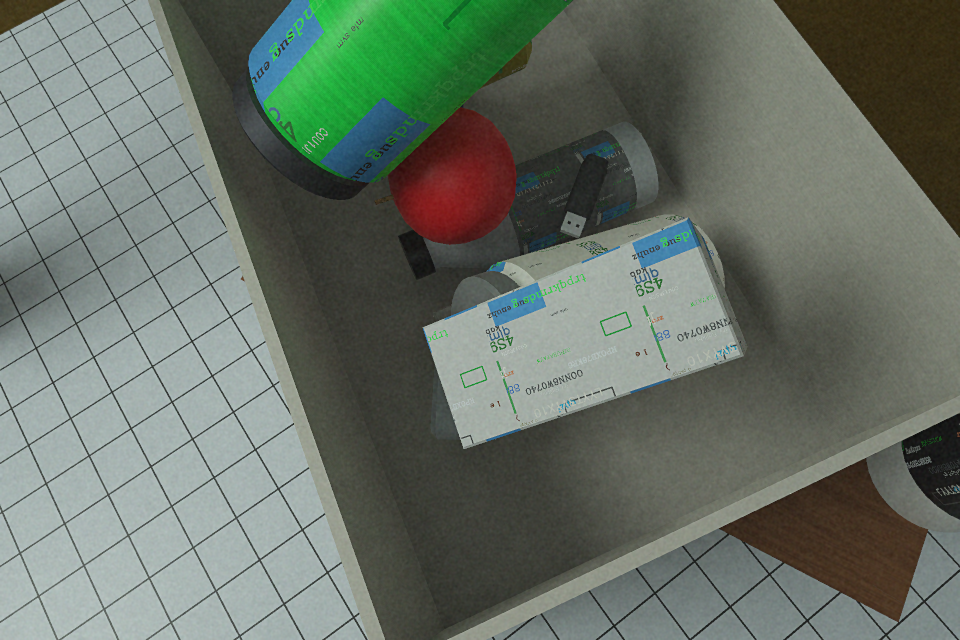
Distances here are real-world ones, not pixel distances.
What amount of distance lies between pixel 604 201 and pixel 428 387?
0.16 meters

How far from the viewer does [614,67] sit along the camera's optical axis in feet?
1.59

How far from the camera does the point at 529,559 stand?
392mm

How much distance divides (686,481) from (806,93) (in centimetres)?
21.8

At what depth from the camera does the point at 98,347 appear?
17.89 inches

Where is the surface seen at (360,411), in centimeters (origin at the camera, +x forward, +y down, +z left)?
(42.4, 5.6, 7.3)

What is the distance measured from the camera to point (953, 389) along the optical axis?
0.30 metres

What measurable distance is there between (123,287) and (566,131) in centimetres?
32.3

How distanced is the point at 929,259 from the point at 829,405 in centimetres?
14.0

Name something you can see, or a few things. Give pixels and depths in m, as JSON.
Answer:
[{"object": "box", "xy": [586, 335], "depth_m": 0.225}, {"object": "jar", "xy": [371, 80], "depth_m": 0.278}]

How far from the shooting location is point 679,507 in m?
0.40

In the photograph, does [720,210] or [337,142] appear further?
[720,210]

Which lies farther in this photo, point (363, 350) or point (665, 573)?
point (363, 350)

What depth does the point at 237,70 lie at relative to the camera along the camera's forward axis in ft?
1.51

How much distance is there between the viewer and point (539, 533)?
0.40 metres

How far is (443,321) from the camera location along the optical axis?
0.801 feet

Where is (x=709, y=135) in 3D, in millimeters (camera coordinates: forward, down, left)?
(401, -107, -133)

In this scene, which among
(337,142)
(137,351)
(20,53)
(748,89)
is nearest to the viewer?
(337,142)
